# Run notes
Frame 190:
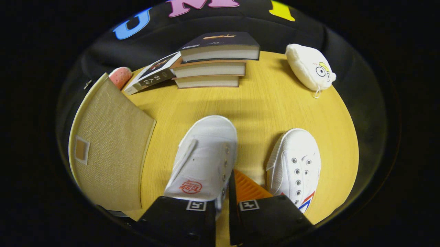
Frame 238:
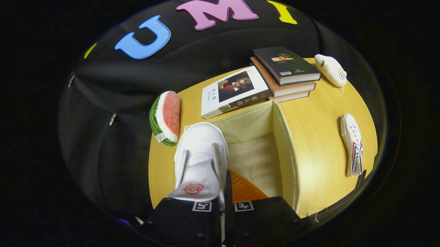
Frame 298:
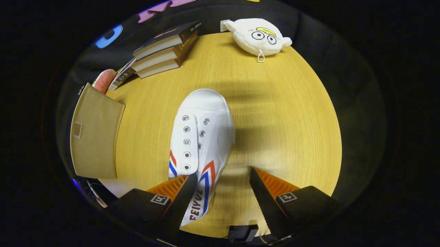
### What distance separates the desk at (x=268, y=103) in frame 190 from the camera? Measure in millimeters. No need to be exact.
229

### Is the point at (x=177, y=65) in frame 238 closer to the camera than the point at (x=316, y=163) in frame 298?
No

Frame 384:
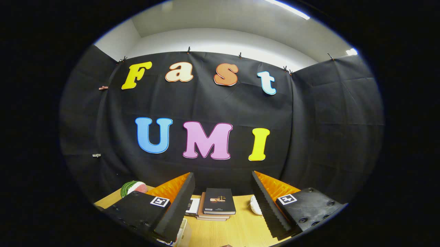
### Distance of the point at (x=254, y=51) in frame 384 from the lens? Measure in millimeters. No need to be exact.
924

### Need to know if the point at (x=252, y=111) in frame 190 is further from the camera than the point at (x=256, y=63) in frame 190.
No

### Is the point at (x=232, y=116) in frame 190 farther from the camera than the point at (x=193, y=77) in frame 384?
No

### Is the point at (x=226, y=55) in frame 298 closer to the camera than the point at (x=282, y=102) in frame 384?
Yes

